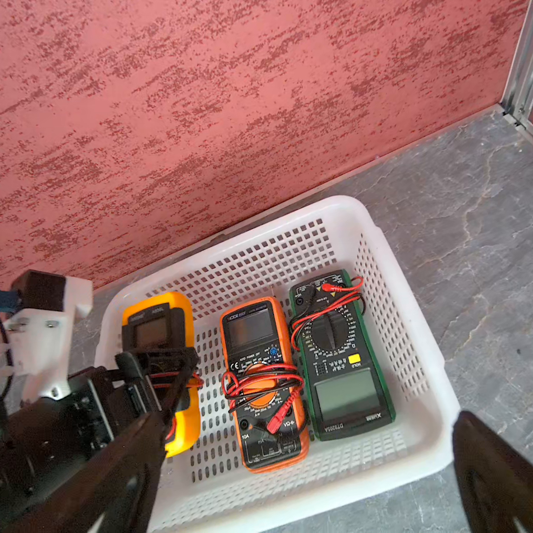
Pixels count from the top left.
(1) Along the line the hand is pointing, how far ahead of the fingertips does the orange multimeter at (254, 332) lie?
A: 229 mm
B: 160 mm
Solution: A
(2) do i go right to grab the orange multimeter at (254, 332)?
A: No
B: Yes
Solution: A
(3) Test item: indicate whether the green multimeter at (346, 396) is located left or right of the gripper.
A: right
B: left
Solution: A
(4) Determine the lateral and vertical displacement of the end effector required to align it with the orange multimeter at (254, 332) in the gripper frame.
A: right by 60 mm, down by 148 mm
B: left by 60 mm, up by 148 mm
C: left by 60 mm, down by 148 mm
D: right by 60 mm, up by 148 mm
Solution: C
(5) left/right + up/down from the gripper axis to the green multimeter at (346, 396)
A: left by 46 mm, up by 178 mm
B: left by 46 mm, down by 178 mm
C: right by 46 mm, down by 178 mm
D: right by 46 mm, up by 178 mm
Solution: C
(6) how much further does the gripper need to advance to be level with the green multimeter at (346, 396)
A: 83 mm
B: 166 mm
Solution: B
